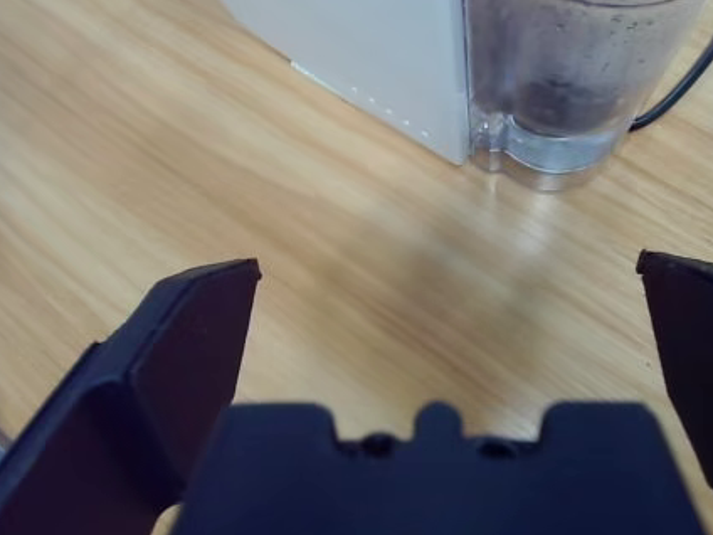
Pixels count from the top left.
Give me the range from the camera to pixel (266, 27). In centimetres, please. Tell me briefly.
The range from the camera to pixel (266, 27) is 29.5 cm.
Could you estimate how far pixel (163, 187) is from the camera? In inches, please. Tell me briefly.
The depth of pixel (163, 187) is 12.4 in.
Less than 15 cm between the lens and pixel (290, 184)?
no
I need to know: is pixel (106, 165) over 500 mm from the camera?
no
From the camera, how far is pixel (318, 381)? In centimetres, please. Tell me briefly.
From the lens, pixel (318, 381) is about 26.9 cm away.
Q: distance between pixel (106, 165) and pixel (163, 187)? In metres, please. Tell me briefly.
Taking depth into account, pixel (106, 165) and pixel (163, 187) are 0.041 m apart.
